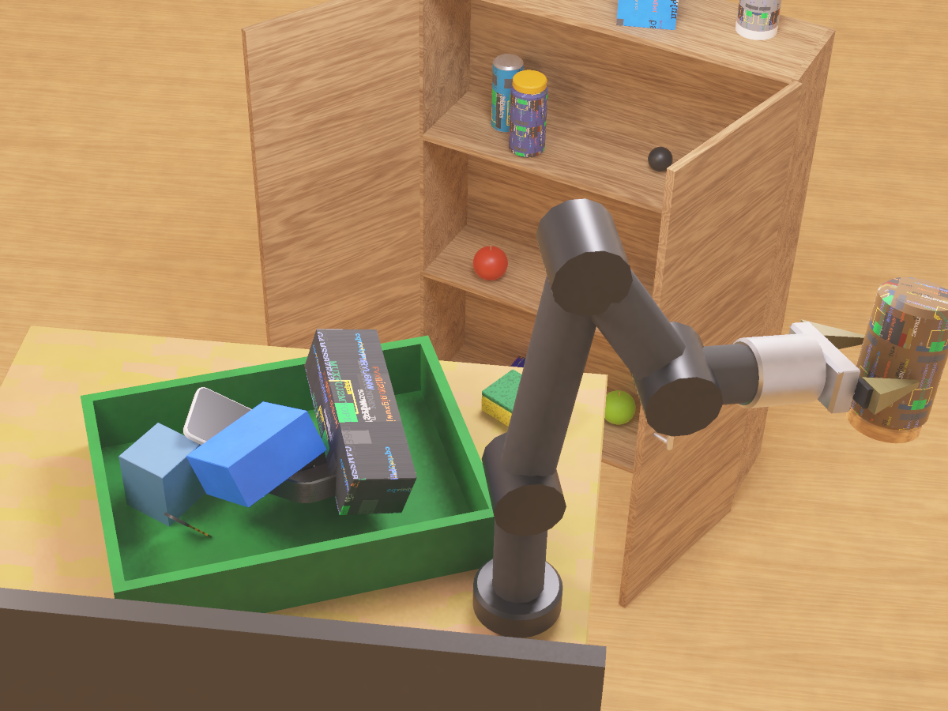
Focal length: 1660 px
<question>I want to know how far the block near (160,474) is from the camera. Reply in plain English.</question>
<answer>1.75 m or so.</answer>
<question>Let me know the depth of the box near (256,453). Reply in plain English.</question>
<answer>1.69 m.</answer>
<question>For this image, determine the depth of the jar near (904,354). Reply in plain English.</question>
<answer>The camera is 1.53 m from the jar near (904,354).</answer>
<question>Need depth of pixel (90,62) from the camera. Reply in plain English.</question>
<answer>About 4.30 m from the camera.</answer>
<question>what is distance of pixel (370,448) to the camera
Reply in plain English.</question>
<answer>About 1.73 m from the camera.</answer>
<question>Give me the depth of pixel (261,179). Reply in plain English.</question>
<answer>Approximately 2.78 m.</answer>
